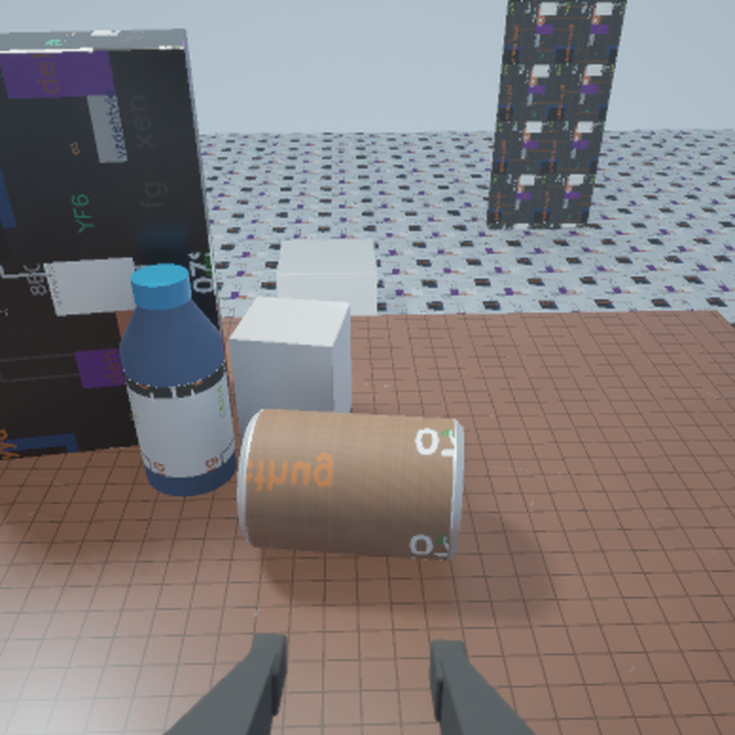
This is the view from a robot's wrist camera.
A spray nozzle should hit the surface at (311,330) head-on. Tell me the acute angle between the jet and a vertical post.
Approximately 0 degrees.
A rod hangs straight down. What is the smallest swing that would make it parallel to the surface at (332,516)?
Approximately 12 degrees.
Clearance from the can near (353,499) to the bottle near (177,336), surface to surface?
Approximately 3 cm.
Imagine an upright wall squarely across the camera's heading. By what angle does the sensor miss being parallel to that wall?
Approximately 30 degrees.
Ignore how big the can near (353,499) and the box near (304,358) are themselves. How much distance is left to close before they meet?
Approximately 4 cm.
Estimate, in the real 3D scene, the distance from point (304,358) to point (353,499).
Approximately 11 cm.
